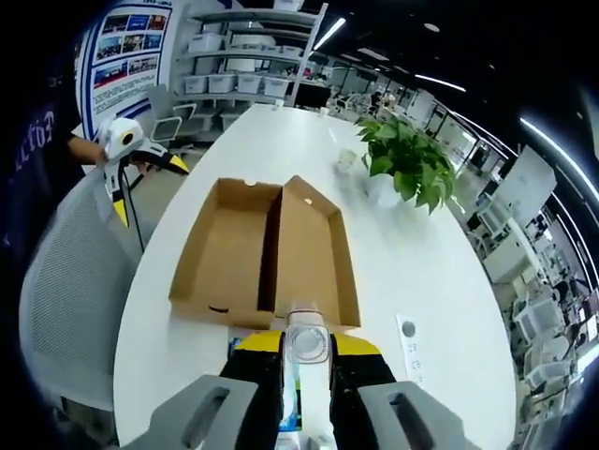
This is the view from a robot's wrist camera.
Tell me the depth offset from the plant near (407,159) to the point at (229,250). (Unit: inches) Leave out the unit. -3.8
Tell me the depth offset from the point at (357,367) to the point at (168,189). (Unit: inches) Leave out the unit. 55.0
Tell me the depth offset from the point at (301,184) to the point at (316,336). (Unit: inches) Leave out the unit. -12.7
